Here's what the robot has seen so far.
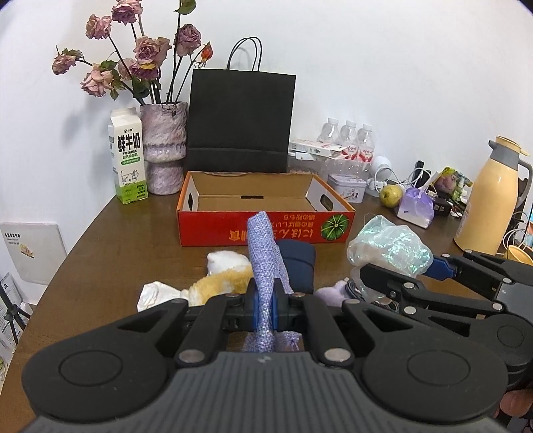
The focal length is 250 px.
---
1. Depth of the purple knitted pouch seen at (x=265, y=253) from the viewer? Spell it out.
Fifteen centimetres
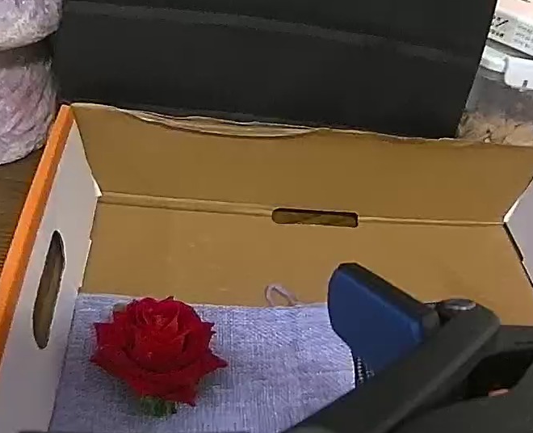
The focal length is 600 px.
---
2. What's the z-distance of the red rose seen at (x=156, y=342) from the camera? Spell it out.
Twenty-six centimetres
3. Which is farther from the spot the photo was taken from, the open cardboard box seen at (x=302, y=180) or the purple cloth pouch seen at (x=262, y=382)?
The open cardboard box
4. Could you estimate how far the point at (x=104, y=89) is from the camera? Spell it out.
Thirty-five centimetres
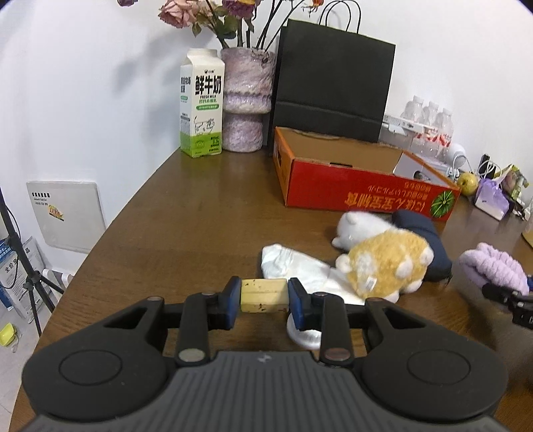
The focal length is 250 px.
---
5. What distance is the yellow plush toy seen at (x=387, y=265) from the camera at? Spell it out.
Seventeen centimetres
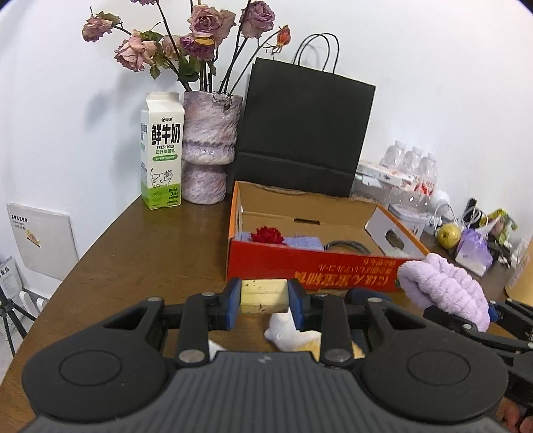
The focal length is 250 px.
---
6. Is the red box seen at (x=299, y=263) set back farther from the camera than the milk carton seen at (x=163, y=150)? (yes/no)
No
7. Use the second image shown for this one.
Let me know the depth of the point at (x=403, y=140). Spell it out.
Thirty-seven centimetres
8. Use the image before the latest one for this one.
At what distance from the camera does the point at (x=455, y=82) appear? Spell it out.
Fifty-two centimetres
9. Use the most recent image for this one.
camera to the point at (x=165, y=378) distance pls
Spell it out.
Five centimetres
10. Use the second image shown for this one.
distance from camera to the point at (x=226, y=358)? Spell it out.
Thirty centimetres
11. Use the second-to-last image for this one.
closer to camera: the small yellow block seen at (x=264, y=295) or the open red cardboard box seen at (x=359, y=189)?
The small yellow block
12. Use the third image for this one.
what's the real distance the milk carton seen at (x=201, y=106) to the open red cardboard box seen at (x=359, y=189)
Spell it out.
Thirty-four centimetres
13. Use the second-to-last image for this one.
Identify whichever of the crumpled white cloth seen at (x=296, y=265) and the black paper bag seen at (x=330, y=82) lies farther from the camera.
The black paper bag
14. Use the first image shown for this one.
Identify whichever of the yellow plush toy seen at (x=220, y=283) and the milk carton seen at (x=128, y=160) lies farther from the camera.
The milk carton
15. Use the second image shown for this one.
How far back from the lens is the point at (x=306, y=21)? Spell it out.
Thirty-three centimetres
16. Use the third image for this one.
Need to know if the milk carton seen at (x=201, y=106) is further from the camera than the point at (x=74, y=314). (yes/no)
Yes
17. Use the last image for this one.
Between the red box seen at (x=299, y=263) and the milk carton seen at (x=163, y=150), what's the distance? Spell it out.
Thirty-three centimetres
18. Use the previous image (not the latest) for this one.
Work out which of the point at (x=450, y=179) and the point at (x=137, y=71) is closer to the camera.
The point at (x=137, y=71)
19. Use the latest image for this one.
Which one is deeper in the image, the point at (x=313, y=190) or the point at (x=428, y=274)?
The point at (x=313, y=190)
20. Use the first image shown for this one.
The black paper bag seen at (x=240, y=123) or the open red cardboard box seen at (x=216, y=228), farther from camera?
The black paper bag
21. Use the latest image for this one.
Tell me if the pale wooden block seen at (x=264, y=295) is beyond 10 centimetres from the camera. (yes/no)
Yes
